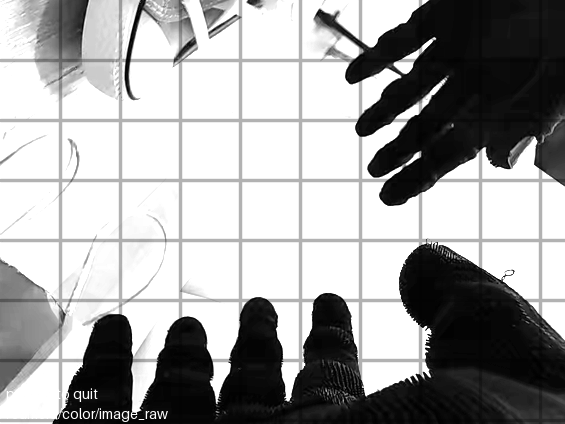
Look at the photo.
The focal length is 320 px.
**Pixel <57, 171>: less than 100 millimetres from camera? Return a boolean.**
false

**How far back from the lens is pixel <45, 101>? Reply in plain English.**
195 millimetres or so.

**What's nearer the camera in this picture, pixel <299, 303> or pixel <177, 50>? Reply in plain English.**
Pixel <177, 50>, it seems.

